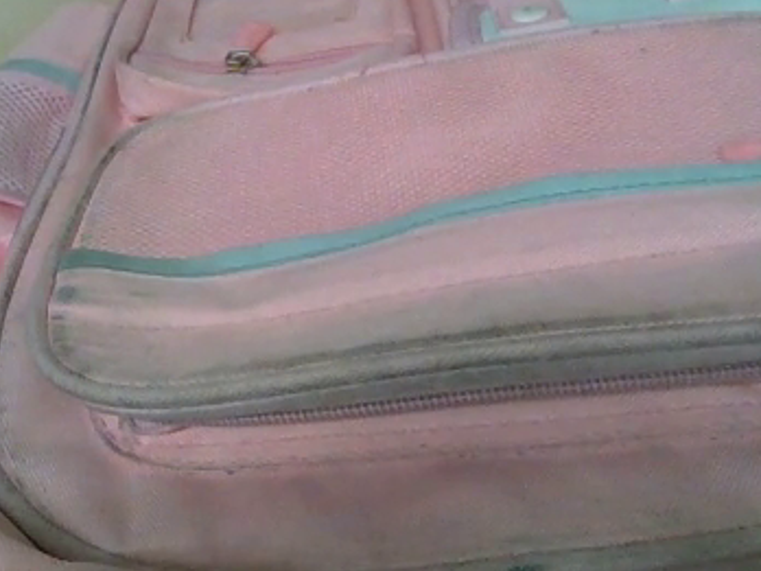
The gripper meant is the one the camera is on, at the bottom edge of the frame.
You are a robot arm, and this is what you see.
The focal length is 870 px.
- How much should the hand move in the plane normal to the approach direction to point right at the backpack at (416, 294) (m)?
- 0.015 metres to the right, 0.025 metres down
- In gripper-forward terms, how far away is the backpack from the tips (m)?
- 0.094 metres
